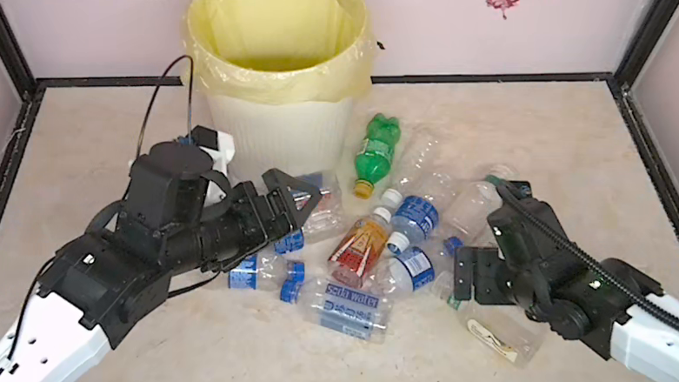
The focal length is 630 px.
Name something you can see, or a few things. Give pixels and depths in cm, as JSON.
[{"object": "clear unlabelled crumpled bottle", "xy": [422, 162], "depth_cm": 105.2}, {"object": "soda water labelled bottle", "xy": [351, 311], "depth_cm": 87.4}]
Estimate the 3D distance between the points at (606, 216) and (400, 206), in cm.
35.2
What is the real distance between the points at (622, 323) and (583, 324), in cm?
3.5
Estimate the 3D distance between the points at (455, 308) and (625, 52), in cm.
67.5
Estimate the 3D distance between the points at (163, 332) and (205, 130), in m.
0.384
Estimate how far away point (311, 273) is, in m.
0.966
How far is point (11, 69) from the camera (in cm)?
119.0
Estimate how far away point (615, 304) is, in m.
0.562
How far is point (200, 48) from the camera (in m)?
0.863
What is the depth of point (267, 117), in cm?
98.2
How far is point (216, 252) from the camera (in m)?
0.603
